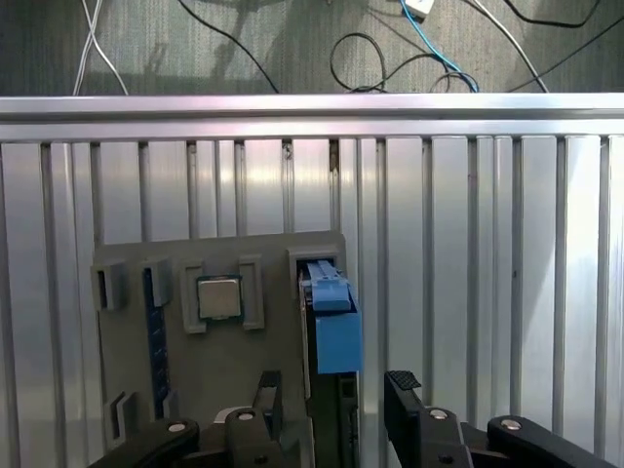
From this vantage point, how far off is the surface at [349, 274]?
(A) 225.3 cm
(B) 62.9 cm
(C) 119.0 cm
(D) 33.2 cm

D

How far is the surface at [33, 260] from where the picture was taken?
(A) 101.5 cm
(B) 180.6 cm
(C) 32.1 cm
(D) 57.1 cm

C

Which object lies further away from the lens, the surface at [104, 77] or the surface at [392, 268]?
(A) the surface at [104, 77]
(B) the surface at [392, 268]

A

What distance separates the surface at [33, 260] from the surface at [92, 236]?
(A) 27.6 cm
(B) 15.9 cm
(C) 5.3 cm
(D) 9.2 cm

C

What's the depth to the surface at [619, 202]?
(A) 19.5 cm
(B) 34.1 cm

B

